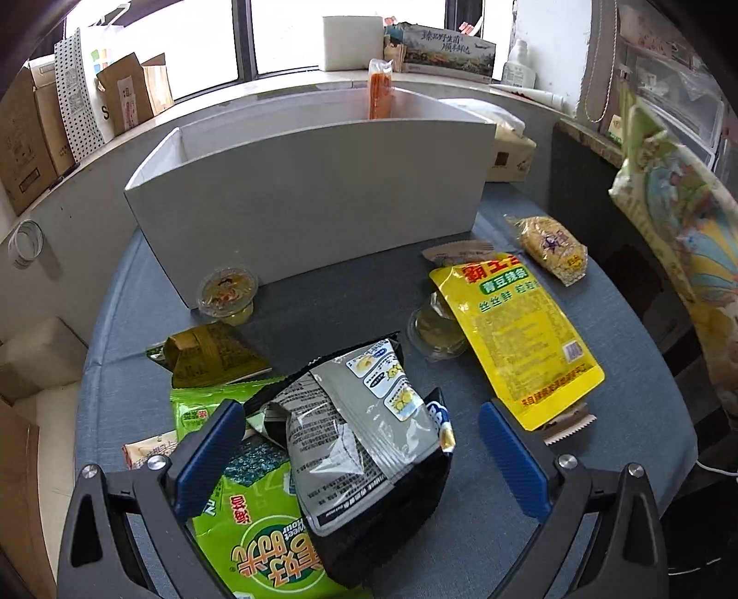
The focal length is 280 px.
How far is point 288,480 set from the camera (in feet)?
0.41

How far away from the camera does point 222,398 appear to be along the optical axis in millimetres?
148

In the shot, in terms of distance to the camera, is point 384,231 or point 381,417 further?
point 384,231

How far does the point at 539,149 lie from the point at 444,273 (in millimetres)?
576

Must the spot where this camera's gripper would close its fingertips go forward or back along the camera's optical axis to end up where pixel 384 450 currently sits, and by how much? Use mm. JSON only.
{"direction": "back", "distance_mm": 29}

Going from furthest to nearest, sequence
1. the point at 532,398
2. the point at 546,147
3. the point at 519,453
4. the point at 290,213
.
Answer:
the point at 546,147 → the point at 290,213 → the point at 532,398 → the point at 519,453

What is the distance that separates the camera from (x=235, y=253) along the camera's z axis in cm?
19.1

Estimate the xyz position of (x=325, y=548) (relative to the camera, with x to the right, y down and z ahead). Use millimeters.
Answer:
(-15, 90, 84)

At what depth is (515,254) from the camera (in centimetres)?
25.4

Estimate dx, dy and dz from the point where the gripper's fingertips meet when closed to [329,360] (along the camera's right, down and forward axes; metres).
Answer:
(-0.018, -0.013, 0.022)

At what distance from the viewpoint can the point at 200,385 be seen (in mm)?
154

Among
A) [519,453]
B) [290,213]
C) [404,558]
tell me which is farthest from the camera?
[290,213]

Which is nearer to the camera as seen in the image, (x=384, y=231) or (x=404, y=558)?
(x=404, y=558)

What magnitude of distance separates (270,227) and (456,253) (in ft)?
0.48

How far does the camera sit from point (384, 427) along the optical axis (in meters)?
0.11

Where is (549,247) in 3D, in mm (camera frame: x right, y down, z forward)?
(187, -72, 234)

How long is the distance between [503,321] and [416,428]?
95 mm

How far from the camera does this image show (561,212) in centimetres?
65.4

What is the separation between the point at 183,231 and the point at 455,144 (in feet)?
0.70

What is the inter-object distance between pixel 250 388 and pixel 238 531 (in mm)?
87

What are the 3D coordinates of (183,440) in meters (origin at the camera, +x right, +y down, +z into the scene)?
(-0.059, 0.040, 0.073)

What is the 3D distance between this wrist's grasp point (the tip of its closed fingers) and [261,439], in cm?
6.2

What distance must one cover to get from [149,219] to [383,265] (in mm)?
189

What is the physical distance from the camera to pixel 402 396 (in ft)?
0.38

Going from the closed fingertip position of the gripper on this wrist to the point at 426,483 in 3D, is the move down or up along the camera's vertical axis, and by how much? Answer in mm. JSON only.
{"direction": "down", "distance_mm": 28}

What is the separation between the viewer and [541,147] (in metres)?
0.47

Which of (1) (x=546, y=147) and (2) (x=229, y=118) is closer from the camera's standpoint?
(2) (x=229, y=118)
